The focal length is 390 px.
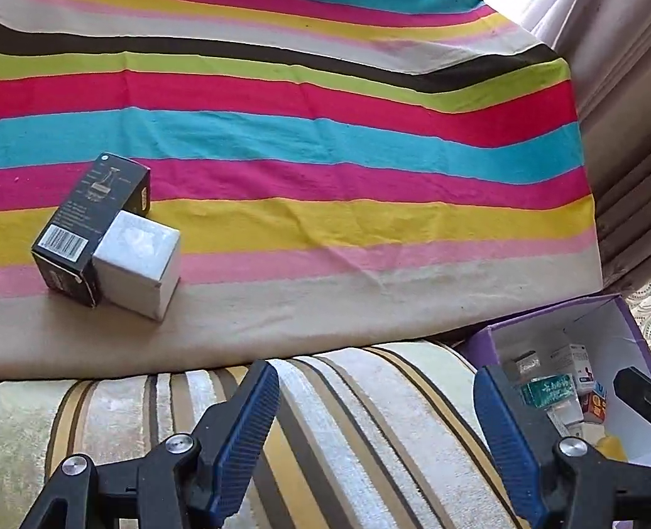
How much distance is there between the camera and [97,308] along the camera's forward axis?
7.79 inches

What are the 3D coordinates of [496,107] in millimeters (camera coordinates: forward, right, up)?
(486, 239, 228)

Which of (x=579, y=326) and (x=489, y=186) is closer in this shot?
(x=489, y=186)

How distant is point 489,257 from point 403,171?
11.8 cm

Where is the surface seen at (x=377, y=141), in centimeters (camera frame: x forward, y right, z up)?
(38.3, 5.1, 12.7)

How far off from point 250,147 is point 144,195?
0.114 meters

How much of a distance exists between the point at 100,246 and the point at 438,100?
48.0cm

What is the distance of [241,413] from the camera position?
92 mm

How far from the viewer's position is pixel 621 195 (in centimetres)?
84.6

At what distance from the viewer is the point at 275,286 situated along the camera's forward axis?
0.249m

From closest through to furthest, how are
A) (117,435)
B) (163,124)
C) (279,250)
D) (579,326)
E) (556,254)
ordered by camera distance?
(117,435), (279,250), (163,124), (556,254), (579,326)

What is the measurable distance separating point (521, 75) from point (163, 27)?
493 mm

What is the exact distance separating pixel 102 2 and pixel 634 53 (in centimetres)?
85.2

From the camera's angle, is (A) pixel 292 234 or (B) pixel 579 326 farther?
(B) pixel 579 326

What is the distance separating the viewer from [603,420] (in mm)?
388

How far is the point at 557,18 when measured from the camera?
17.26 inches

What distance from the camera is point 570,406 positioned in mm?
375

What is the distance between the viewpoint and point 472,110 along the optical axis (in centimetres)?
49.5

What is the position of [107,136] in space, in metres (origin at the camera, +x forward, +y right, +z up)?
(0.264, -0.178, 0.101)

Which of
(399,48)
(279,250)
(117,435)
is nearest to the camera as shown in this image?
(117,435)

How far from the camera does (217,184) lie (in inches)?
10.91

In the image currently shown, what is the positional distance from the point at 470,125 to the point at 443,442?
45.4cm

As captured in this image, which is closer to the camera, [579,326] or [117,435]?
[117,435]
